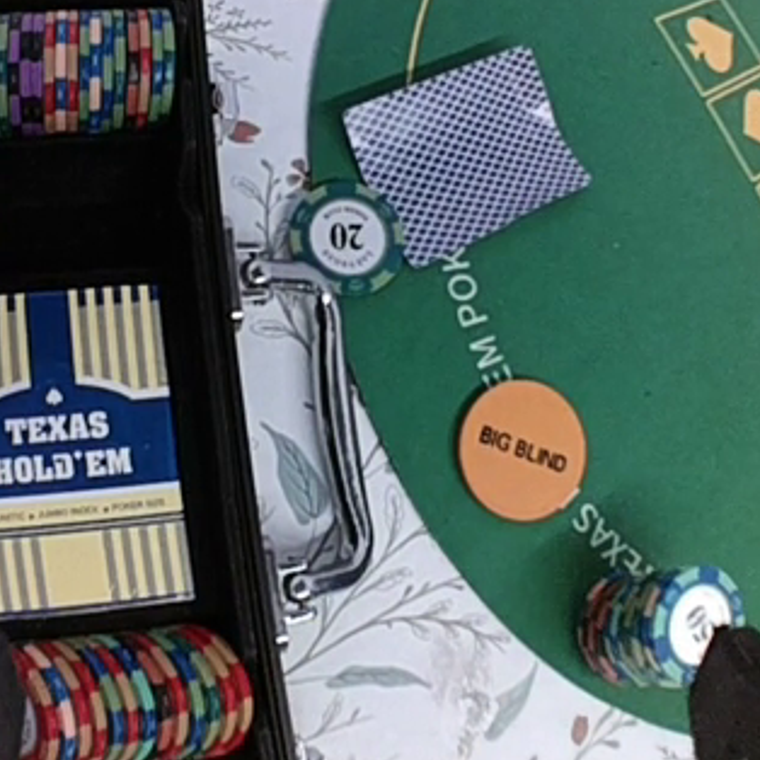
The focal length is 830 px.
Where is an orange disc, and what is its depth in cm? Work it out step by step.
Pixel: (519, 439)
Opposite edges: (522, 381), (522, 521)
Apparent size = 521 − 381 = 140 px
Actual size ≈ 4.9 cm
Distance from the camera = focal length × actual size / apparent size = 830 × 4.9 / 140 = 29.1 cm
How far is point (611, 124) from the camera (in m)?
0.328
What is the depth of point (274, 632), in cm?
21.0
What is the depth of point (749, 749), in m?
0.076
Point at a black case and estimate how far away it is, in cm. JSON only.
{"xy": [114, 204], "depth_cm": 24.6}
